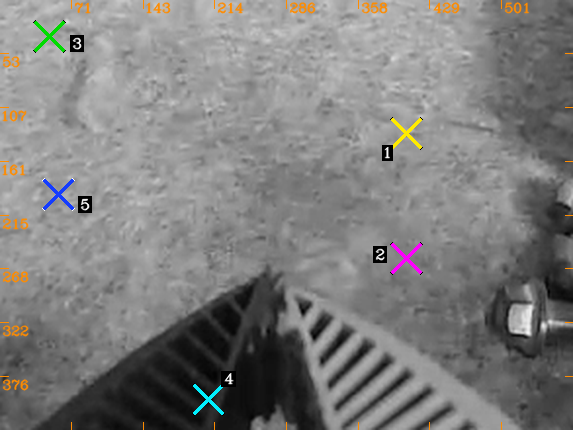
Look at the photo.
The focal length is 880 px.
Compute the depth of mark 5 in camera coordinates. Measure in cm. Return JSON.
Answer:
{"value_cm": 25.4}
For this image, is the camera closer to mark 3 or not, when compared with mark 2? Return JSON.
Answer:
{"value": false}
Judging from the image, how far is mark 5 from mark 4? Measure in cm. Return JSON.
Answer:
{"value_cm": 15.7}
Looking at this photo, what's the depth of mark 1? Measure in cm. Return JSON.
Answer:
{"value_cm": 26.8}
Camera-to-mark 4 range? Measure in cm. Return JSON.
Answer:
{"value_cm": 11.0}
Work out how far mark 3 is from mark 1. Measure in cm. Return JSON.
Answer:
{"value_cm": 12.3}
